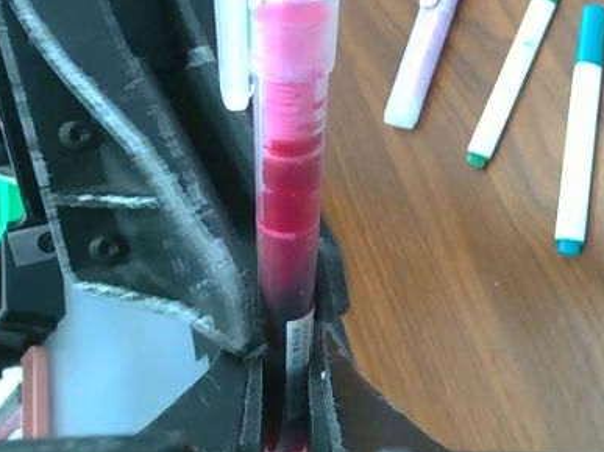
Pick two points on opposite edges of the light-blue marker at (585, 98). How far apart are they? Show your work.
Actual size ≈ 12.3 cm
Edge pixels: (568, 256), (596, 5)
Apparent size = √((596 - 568)² + (256 - 5)²) = 253 px
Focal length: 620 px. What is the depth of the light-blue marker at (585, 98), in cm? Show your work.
Depth = focal length · actual size / apparent size = 620 · 12.3 / 253 = 30.1 cm
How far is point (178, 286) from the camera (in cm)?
12.0
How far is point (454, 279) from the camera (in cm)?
34.2
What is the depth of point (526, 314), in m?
0.30
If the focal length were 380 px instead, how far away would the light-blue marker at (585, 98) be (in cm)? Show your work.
Depth = focal length · actual size / apparent size = 380 · 12.3 / 253 = 18.5 cm
